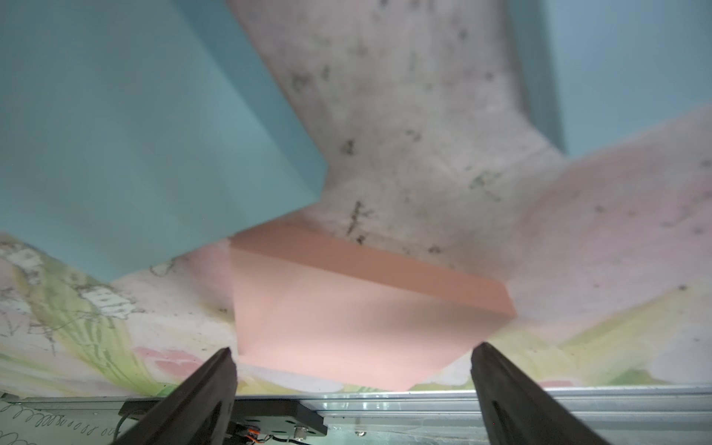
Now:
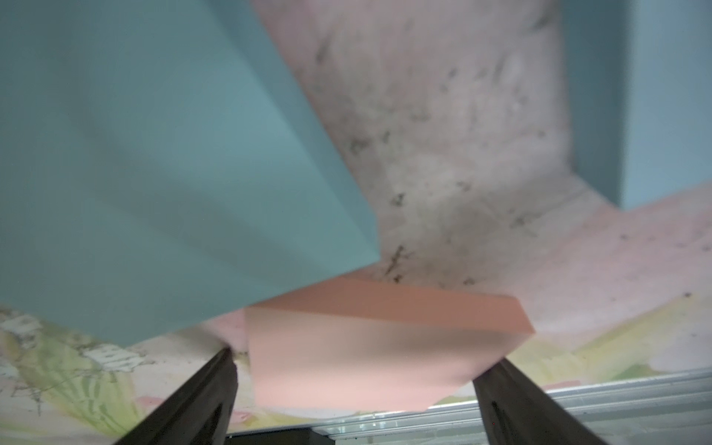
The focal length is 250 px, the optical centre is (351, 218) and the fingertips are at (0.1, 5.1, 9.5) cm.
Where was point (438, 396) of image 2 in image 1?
[419, 377]
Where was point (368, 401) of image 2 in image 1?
[353, 374]
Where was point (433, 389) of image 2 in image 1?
[416, 368]
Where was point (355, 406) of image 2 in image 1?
[340, 379]
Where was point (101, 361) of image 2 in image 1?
[98, 305]
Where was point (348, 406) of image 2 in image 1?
[333, 379]
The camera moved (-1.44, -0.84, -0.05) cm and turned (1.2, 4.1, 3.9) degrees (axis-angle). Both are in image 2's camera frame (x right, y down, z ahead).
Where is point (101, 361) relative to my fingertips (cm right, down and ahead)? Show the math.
Same point in image 1: (98, 305)
Lens distortion: small
With the camera's turn undone = (98, 305) rotated by (-1.2, -4.1, -3.9) degrees = (64, 337)
Disparity in x = 64 - 101 = -37 px
Pixels from centre = 64 - 351 = -287 px
Depth = (focal length * move right - pixels from centre * move ahead) / disparity = (250 * (-1.44) - (-287) * (-0.05)) / (-37) = (-360 - 14.35) / (-37) = -374.35 / (-37) = 10.1 cm
Right of the camera: about -10.2 cm
Down from the camera: about 5.4 cm
Offset = (right, down, depth) - fingertips = (-10.2, 5.4, 10.1) - (0.1, 5.1, 9.5) = (-10.3, 0.3, 0.6) cm
Between the fingers? no
